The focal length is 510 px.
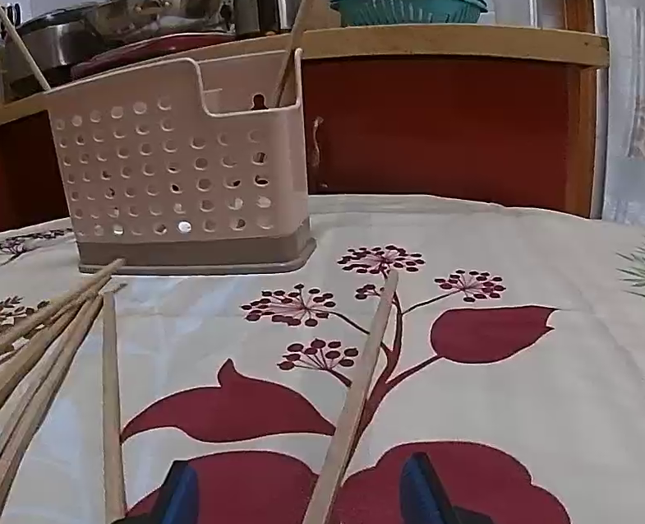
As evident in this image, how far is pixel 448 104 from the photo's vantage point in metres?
0.59

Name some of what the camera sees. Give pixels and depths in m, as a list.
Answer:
- single chopstick (343, 442): 0.165 m

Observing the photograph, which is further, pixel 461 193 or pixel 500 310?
pixel 461 193

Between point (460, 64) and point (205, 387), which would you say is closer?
point (205, 387)

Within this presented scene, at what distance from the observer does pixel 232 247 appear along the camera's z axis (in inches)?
12.91

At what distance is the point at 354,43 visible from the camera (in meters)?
0.59

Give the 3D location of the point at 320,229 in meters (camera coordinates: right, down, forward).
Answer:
(-0.002, -0.027, 0.410)

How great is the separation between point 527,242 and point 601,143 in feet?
3.33

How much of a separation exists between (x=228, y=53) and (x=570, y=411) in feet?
2.10

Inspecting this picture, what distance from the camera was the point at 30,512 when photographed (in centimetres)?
13.6

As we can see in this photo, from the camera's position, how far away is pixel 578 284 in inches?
11.30

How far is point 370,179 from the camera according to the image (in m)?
0.67

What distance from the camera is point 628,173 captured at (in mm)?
1151

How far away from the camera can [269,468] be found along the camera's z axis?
15.6 centimetres

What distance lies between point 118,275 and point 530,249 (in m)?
0.30

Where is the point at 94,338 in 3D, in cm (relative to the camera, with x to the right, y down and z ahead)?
(-12.7, 3.9, 25.7)

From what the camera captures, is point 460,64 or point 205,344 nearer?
point 205,344

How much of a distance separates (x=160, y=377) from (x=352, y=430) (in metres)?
0.10
